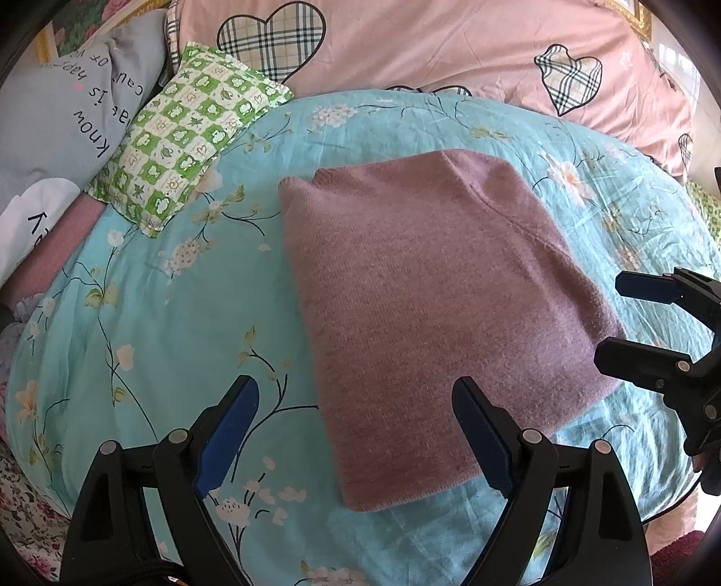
Work out how far the spot at (353, 317) is from the camera's viewpoint. Measure in cm.
18.0
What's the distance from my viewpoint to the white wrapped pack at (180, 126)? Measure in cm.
not in the image
